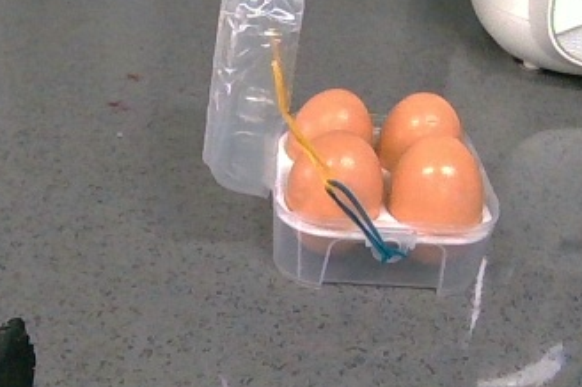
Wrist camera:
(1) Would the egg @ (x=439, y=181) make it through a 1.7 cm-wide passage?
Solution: No.
